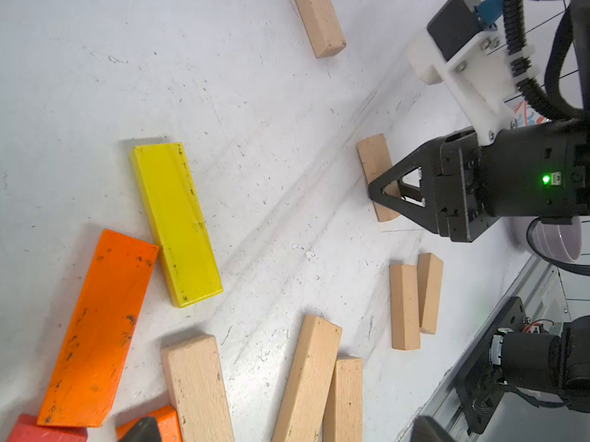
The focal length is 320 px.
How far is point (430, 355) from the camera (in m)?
0.342
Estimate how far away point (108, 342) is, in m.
0.160
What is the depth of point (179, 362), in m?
0.179
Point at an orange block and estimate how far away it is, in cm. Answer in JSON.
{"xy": [101, 327], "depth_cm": 16.0}
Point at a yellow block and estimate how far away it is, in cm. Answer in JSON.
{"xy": [159, 162], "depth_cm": 18.4}
